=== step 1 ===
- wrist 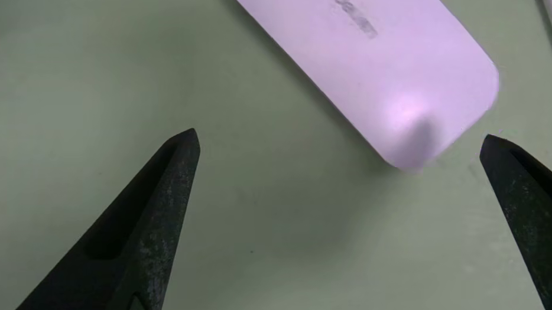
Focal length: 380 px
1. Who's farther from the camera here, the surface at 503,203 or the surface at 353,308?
The surface at 353,308
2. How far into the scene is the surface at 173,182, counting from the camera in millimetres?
101 mm
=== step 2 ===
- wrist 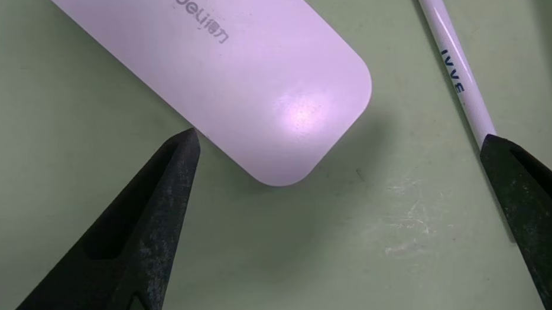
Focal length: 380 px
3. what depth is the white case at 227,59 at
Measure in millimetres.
135 mm
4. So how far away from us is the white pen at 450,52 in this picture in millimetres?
159 mm
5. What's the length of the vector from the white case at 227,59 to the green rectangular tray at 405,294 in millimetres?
127 mm
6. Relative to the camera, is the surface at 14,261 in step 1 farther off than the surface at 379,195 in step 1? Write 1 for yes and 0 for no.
1
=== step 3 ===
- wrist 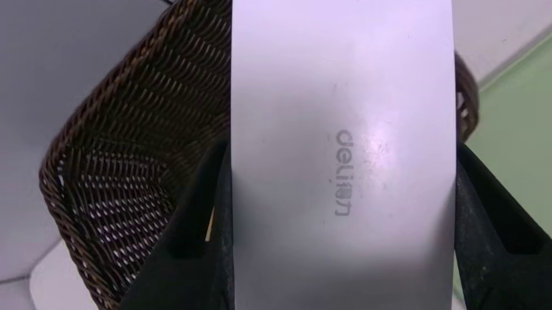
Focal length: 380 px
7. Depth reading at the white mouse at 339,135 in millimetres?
111 mm
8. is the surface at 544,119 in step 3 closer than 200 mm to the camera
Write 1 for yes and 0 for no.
0
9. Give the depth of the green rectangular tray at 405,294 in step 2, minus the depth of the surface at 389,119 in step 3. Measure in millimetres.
58 mm
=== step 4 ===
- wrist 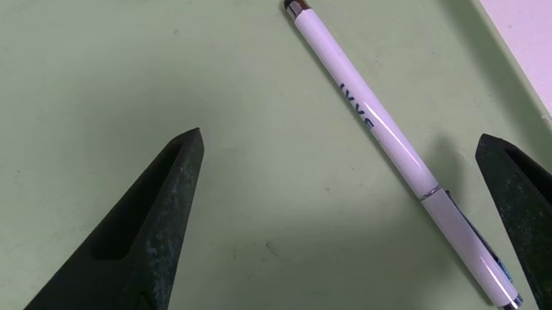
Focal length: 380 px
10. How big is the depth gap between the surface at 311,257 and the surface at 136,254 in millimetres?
60 mm
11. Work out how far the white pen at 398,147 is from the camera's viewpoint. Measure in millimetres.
132 mm
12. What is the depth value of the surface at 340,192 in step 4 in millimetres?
139 mm
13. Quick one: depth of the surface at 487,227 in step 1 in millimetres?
170 mm
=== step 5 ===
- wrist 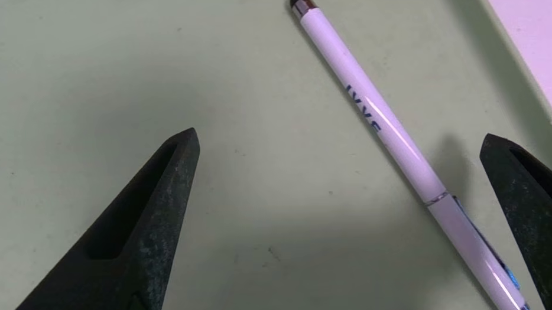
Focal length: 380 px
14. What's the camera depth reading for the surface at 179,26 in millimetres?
152 mm
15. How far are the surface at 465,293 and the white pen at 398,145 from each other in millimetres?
57 mm
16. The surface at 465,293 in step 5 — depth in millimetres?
127 mm
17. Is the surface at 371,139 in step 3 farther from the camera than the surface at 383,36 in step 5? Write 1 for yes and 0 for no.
0
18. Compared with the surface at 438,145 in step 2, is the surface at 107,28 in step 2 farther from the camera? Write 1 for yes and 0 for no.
0
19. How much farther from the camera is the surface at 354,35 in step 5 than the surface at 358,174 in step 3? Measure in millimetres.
33 mm
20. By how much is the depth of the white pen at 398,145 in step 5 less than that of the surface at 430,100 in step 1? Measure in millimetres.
21 mm
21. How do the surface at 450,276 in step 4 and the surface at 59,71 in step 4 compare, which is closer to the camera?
The surface at 450,276 in step 4
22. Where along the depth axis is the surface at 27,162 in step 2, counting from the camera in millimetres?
164 mm
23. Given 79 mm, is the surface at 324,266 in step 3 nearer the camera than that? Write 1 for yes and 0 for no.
0
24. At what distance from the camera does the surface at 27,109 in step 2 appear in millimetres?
164 mm
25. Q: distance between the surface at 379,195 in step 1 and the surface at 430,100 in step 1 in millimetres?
52 mm
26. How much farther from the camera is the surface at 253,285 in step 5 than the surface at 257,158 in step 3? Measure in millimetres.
21 mm
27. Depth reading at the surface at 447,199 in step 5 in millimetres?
125 mm
